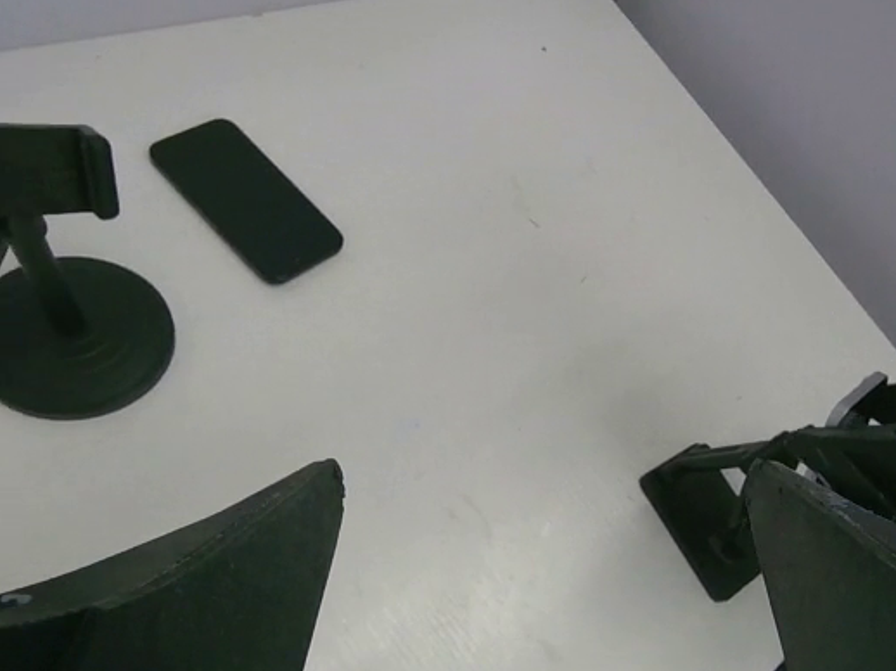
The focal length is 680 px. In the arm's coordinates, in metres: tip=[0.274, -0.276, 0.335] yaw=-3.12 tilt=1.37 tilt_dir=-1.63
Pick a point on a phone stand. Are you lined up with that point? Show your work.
Phone stand: pixel (85, 331)
Spot straight below the gripper: (374, 646)
Gap right in the image ≈ -0.199 m
Gap up in the image ≈ 0.173 m
Image right, in the arm's axes = (cos(yaw), sin(yaw)) = (cos(-3.12), sin(-3.12)) = (-1.000, -0.022)
Image up, in the arm's axes = (-sin(yaw), cos(yaw)) = (0.022, -1.000)
Move = gap right * image right + gap up * image up = -0.199 * (-1.000, -0.022) + 0.173 * (0.022, -1.000) = (0.203, -0.169) m
Target = tip + move = (0.274, -0.276) + (0.203, -0.169) = (0.477, -0.445) m
Length of the move = sqrt(0.203^2 + (-0.169)^2) = 0.264 m
Lined up (within 0.02 m)? 0.264 >= 0.02, so no
